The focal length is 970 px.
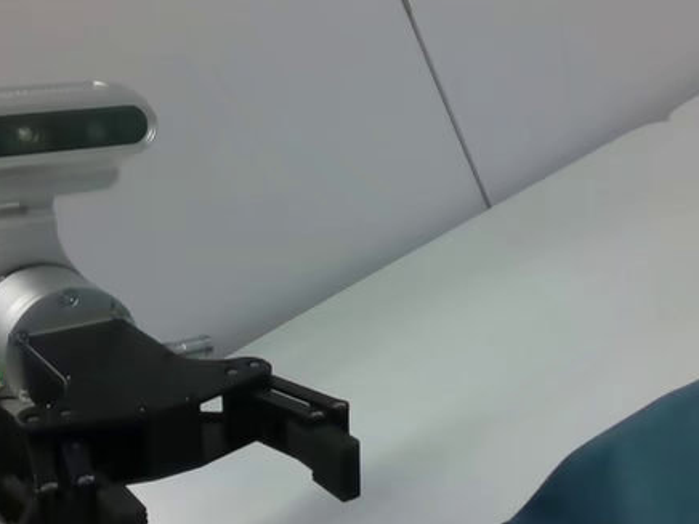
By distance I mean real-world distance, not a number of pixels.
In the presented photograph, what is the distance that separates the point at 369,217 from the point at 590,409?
42.9 centimetres

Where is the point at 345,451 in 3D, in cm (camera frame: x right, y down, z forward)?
(-0.1, 6.0, 30.7)

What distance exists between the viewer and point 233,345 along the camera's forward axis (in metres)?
0.892

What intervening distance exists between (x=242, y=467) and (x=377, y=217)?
1.112 ft

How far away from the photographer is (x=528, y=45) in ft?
2.979

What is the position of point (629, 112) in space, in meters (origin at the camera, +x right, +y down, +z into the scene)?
(0.262, -0.139, 0.943)

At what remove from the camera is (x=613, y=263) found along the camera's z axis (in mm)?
657

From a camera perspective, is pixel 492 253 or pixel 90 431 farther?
pixel 492 253

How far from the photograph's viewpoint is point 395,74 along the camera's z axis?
2.896ft

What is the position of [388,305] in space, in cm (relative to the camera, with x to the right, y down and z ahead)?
(3.2, 3.5, 78.8)

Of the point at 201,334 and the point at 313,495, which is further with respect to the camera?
the point at 201,334

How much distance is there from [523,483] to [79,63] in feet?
1.739

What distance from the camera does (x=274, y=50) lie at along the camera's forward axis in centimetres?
84.9

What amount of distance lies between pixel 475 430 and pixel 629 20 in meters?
0.528

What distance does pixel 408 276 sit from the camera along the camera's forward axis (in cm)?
82.6

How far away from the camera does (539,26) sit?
90.6 centimetres

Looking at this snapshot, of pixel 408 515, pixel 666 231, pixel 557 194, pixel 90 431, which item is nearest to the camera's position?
pixel 90 431

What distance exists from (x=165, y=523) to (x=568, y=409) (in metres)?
0.268

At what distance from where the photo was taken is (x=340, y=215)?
900 mm

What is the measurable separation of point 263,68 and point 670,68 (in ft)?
1.270

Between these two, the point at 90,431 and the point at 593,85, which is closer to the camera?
the point at 90,431

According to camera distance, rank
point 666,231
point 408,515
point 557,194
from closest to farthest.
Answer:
point 408,515
point 666,231
point 557,194

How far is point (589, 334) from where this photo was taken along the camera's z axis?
1.915 feet
